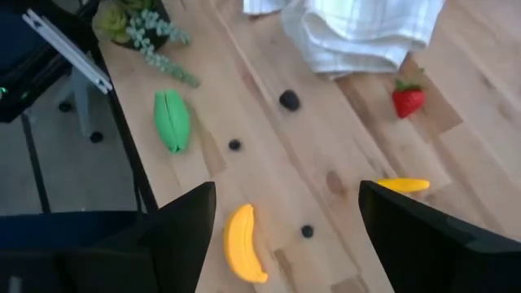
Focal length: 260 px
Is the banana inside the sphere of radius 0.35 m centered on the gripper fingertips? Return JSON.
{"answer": true}
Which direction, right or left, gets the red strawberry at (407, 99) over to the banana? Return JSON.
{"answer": "left"}
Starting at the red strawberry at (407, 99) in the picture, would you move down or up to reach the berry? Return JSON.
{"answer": "down"}
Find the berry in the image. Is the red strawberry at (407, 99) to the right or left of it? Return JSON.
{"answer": "right"}
